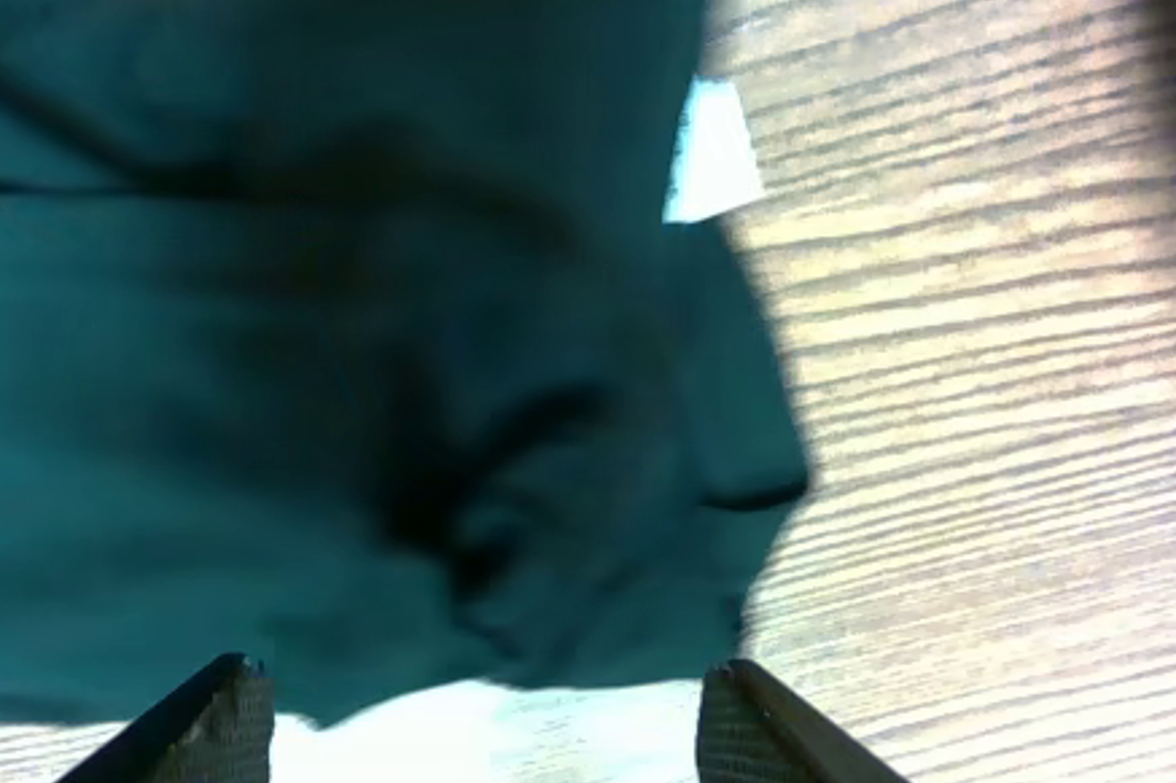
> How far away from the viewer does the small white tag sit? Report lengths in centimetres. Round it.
18
